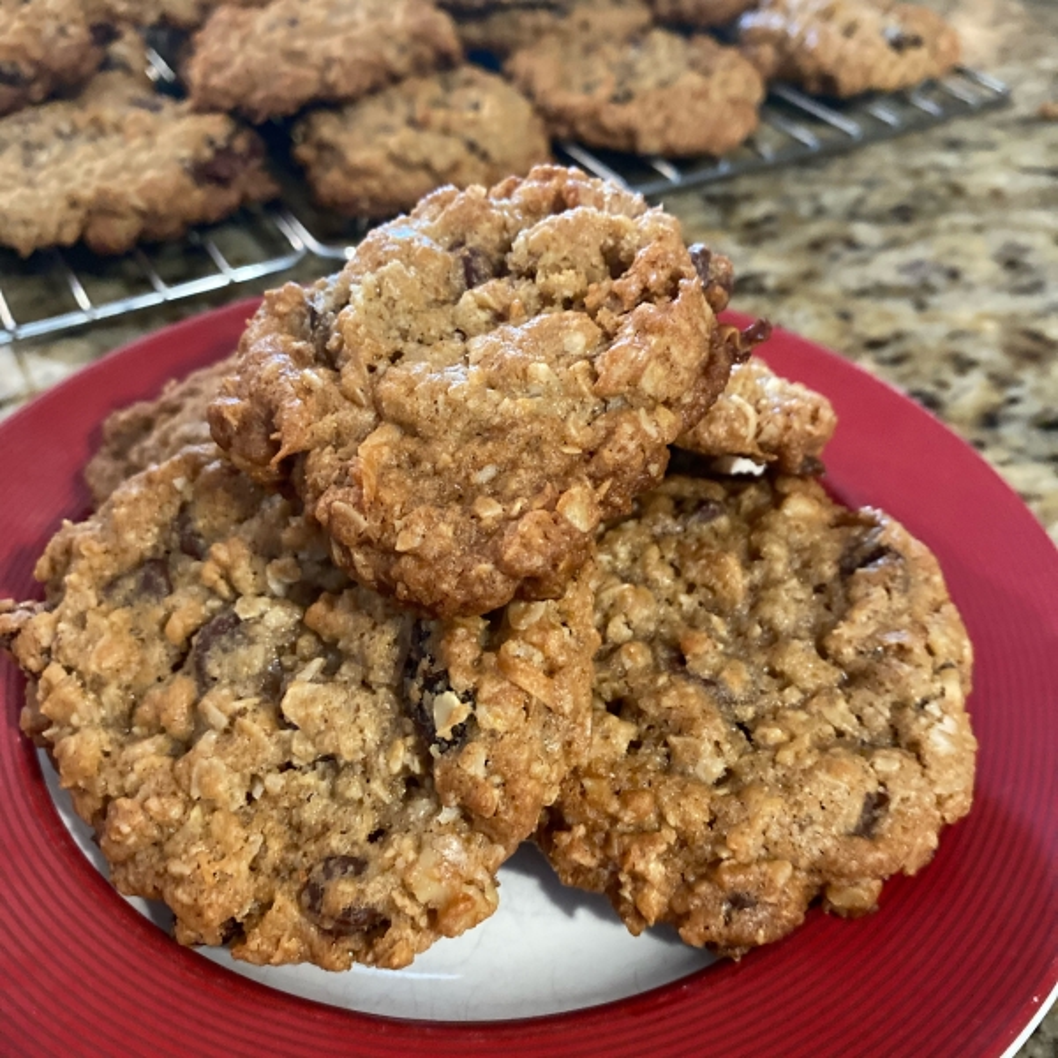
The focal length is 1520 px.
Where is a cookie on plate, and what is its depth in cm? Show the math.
Location: (480, 383)
Opposite edges: (263, 478), (697, 277)
Size in pixels = sqrt((697 - 263)**2 + (478 - 277)**2) = 478 px
Actual size ~ 6.8 cm
Depth = focal length * actual size / size in pixels = 1520 * 6.8 / 478 = 21.6 cm
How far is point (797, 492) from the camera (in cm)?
25.4
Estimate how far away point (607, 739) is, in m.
0.23
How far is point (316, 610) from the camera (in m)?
0.23
